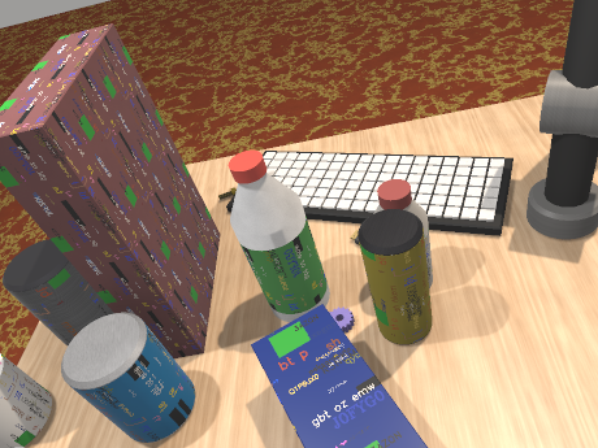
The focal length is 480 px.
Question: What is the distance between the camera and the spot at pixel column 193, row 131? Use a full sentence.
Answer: In camera coordinates, the spot at pixel column 193, row 131 has a depth of 95.0 inches.

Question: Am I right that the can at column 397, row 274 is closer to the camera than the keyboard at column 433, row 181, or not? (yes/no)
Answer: Yes

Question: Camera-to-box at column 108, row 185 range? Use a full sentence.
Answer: Seen from the camera, the box at column 108, row 185 lies at a depth of 15.6 inches.

